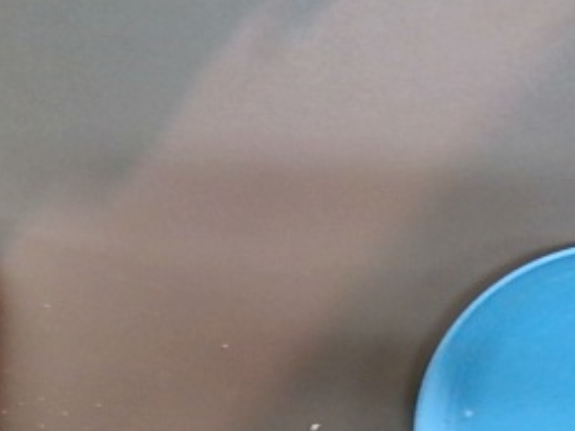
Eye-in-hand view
Need depth of the surface at (516, 376) from the camera.
Answer:
~16.9 inches.
Need depth of the surface at (226, 332) from the camera.
Answer:
~17.6 inches.
Need depth of the surface at (352, 372) from the camera.
Answer:
~17.5 inches.
Need depth of the surface at (7, 270) from the camera.
Answer:
~18.0 inches.
